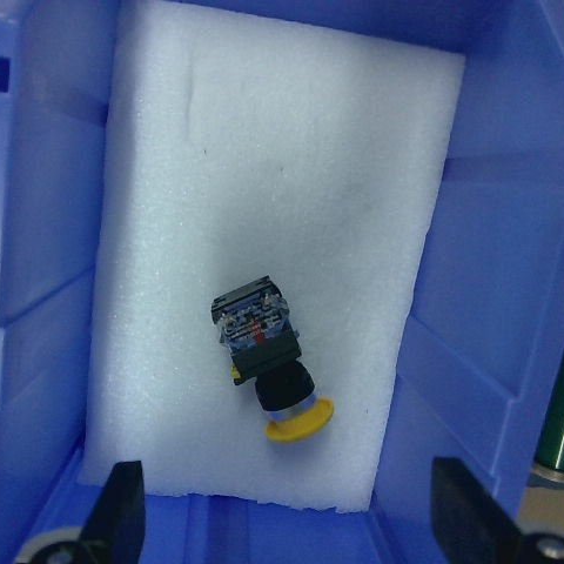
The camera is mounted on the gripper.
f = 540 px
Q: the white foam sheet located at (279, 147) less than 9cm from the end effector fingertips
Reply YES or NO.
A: NO
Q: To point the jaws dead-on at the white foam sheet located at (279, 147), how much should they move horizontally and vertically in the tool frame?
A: right: 0.5cm and up: 11.3cm
